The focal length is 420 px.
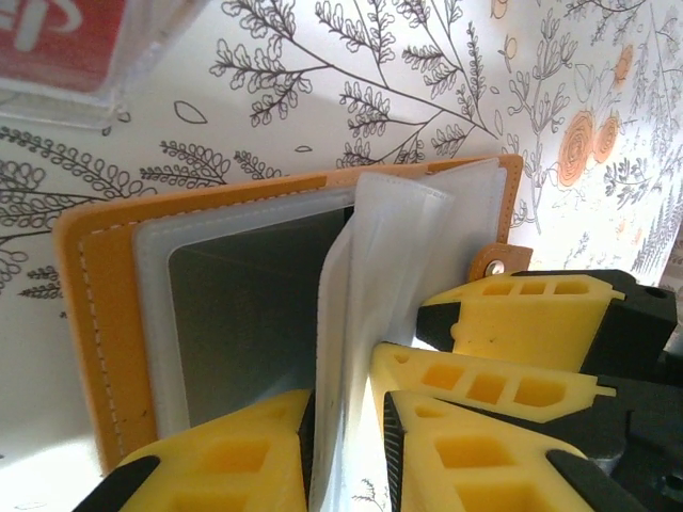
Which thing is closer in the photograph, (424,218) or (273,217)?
(273,217)

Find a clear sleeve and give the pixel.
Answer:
(395, 245)

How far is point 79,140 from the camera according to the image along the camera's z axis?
72 millimetres

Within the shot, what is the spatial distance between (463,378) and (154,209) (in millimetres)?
81

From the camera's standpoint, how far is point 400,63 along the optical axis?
0.116 meters

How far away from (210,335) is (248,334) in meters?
0.010

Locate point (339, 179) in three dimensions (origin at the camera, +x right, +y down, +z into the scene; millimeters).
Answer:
(-1, -20, 106)

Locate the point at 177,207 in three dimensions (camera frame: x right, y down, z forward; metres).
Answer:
(-0.032, -0.009, 0.079)

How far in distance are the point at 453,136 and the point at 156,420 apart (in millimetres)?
121

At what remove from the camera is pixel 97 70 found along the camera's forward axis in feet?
0.205

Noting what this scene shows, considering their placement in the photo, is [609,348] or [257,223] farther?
[609,348]

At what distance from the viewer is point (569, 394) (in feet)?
0.290

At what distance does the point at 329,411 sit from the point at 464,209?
0.283ft

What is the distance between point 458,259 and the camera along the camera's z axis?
0.156 m

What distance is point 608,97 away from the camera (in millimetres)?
220

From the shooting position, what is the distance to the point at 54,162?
0.233 feet

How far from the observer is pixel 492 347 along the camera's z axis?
145mm

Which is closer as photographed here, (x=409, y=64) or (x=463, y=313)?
(x=409, y=64)
